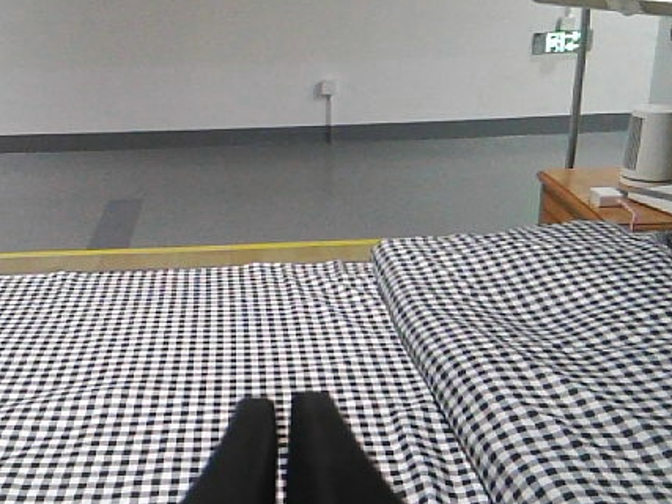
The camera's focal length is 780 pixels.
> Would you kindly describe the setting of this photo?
An indoor room with white walls
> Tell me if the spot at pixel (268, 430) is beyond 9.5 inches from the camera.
No
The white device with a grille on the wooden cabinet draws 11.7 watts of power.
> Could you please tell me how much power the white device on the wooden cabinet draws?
It draws 11.7 watts.
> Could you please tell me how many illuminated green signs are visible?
There is one illuminated green sign.
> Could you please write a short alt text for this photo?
Black-and-white checked fabric covers two adjoining surfaces in a room, with a wooden cabinet at the right.
